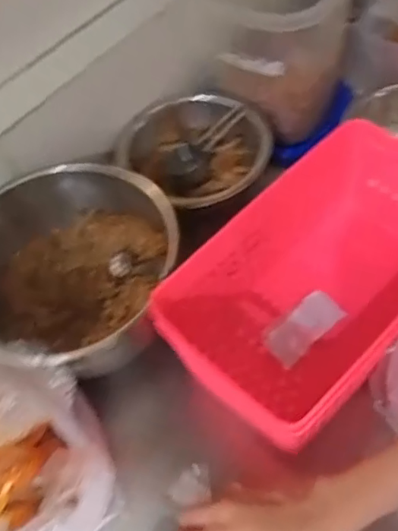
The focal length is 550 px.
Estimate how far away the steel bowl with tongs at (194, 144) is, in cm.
65.7
